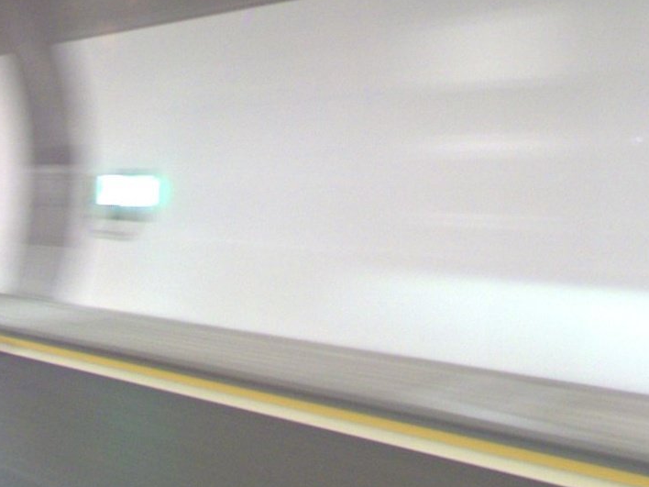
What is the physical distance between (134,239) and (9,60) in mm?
3206

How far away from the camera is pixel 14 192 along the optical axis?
1222 cm

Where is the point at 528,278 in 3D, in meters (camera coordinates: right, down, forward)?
(1.52, 0.25, 6.77)

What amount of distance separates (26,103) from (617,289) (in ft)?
26.9

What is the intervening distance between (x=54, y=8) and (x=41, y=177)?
222cm

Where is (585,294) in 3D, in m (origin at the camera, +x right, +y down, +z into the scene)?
(1.85, 0.35, 6.43)

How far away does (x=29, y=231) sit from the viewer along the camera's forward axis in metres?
11.8

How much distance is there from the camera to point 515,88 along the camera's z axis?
6.79 m

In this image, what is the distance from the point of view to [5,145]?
484 inches

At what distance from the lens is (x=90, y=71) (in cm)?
1054

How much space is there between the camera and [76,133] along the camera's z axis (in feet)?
36.4

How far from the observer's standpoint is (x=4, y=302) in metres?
11.3

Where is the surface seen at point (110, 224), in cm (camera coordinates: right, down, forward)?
(-243, -23, 1060)

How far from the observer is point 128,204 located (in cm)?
1021

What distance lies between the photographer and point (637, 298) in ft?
20.1
